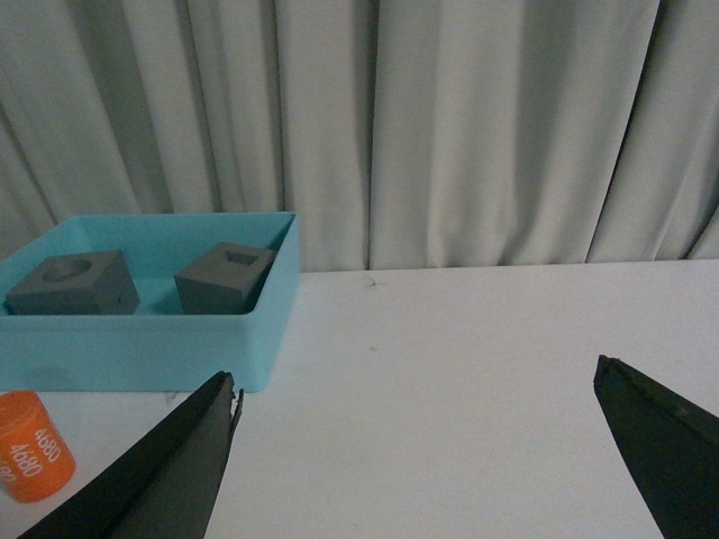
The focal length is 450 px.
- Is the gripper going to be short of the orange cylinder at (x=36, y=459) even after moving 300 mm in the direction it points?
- No.
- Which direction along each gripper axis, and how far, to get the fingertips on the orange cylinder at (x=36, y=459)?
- Move 26.4 cm to the left, 23.2 cm down and 15.3 cm forward.
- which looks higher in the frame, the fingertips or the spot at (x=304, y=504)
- In the frame, the fingertips appear higher than the spot at (x=304, y=504).
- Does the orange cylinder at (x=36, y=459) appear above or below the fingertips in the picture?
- In the picture, the orange cylinder at (x=36, y=459) is below the fingertips.
